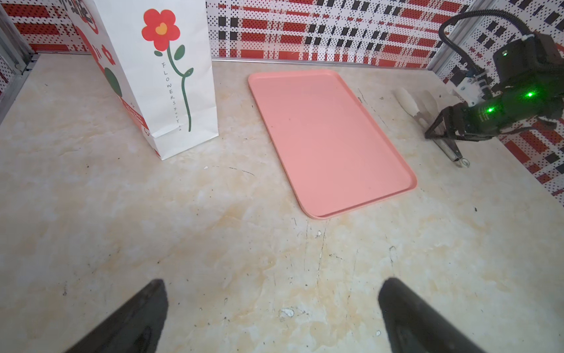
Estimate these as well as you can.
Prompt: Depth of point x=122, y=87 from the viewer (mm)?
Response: The camera is 280 mm from point x=122, y=87.

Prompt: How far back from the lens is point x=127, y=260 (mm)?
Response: 289 mm from the camera.

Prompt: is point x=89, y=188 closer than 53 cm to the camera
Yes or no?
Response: Yes

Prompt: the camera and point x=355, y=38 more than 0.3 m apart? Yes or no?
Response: Yes

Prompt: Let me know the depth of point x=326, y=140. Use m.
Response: Depth: 0.481 m.

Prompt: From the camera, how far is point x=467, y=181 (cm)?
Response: It's roughly 51.1 cm from the lens.

